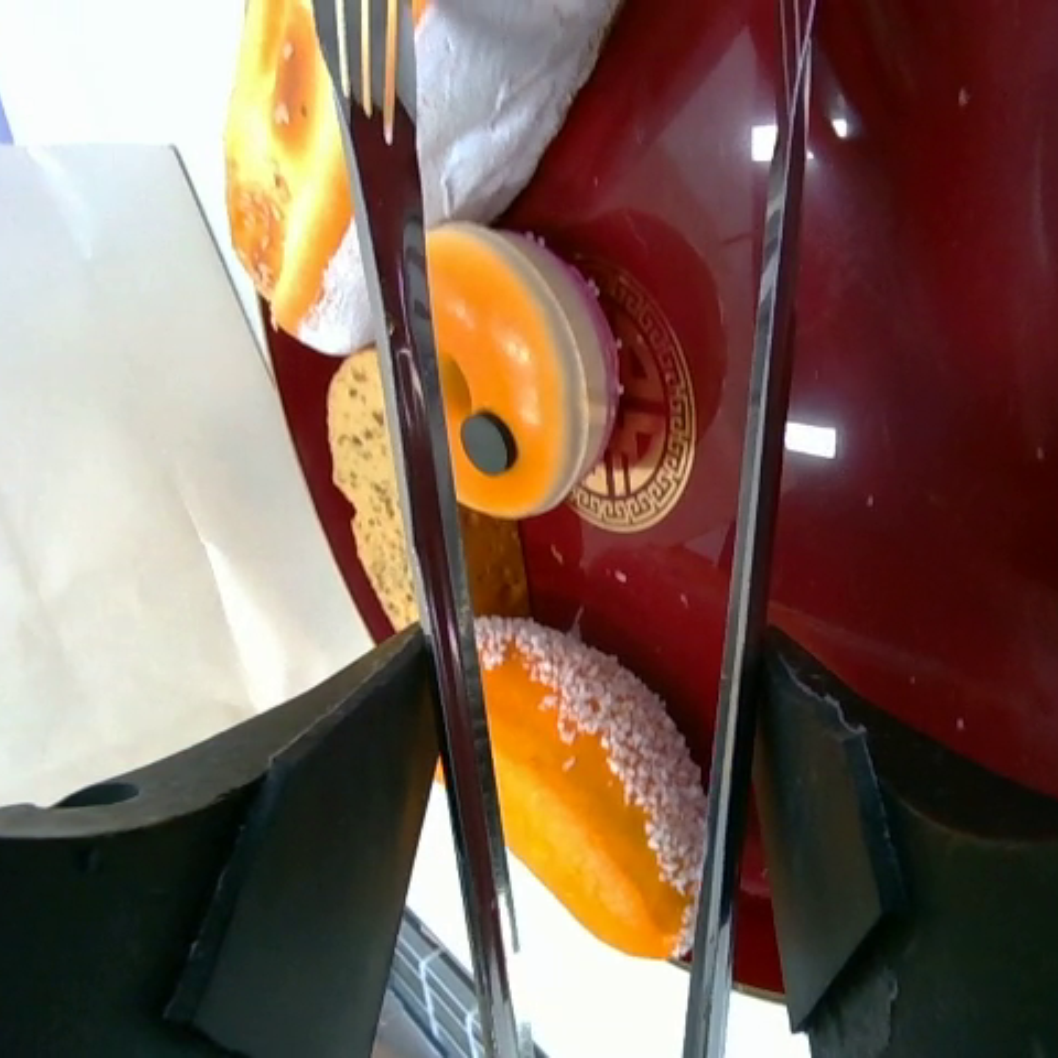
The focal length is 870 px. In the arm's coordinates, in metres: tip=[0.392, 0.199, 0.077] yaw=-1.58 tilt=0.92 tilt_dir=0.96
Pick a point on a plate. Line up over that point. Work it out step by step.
Plate: at (1045, 441)
Going straight down, the gripper lands at: (800, 548)
Error right in the picture ~ 0.047 m
Error up in the picture ~ 0.034 m
Picture right, in the arm's axes = (cos(yaw), sin(yaw)) = (cos(-1.58), sin(-1.58)) = (-0.009, -1.000)
Picture up, in the arm's axes = (-sin(yaw), cos(yaw)) = (1.000, -0.009)
Move = error right * picture right + error up * picture up = 0.047 * (-0.009, -1.000) + 0.034 * (1.000, -0.009) = (0.034, -0.047) m
New position = tip + move = (0.392, 0.199) + (0.034, -0.047) = (0.426, 0.152) m
Distance to move = sqrt(0.034**2 + (-0.047)**2) = 0.058 m
Already lined up (within 0.02 m)? 0.058 >= 0.02, so no
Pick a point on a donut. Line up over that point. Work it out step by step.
Donut: at (527, 351)
Going straight down, the gripper lands at: (800, 548)
Error right in the picture ~ -0.049 m
Error up in the picture ~ 0.039 m
Picture right, in the arm's axes = (cos(yaw), sin(yaw)) = (cos(-1.58), sin(-1.58)) = (-0.009, -1.000)
Picture up, in the arm's axes = (-sin(yaw), cos(yaw)) = (1.000, -0.009)
Move = error right * picture right + error up * picture up = -0.049 * (-0.009, -1.000) + 0.039 * (1.000, -0.009) = (0.039, 0.049) m
New position = tip + move = (0.392, 0.199) + (0.039, 0.049) = (0.431, 0.248) m
Distance to move = sqrt(0.039**2 + 0.049**2) = 0.063 m
Already lined up (within 0.02 m)? 0.063 >= 0.02, so no
